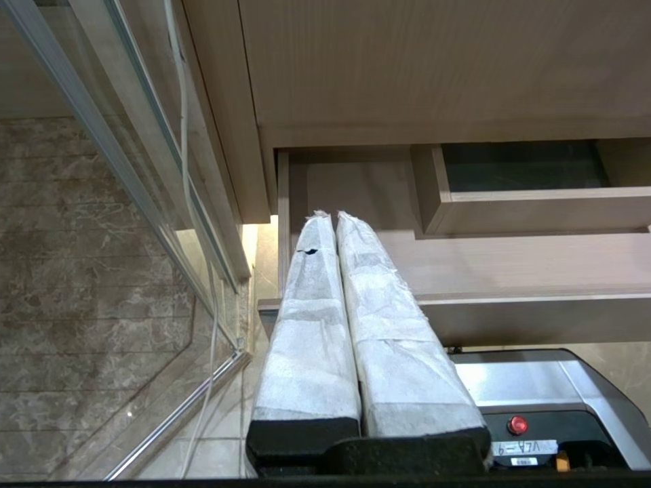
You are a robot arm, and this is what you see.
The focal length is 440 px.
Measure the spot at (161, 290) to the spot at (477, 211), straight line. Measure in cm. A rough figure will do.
It's about 69 cm.
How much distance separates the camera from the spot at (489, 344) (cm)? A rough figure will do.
The camera is 77 cm from the spot at (489, 344).
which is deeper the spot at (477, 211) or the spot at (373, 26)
Looks like the spot at (477, 211).
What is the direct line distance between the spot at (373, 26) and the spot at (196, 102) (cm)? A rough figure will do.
roughly 22 cm
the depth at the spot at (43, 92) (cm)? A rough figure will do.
Somewhere near 100 cm.
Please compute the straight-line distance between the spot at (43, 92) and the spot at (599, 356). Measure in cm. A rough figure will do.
I'd say 144 cm.
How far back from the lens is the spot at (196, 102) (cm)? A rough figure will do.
Looks like 50 cm.
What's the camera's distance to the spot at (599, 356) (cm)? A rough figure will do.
Maybe 100 cm.
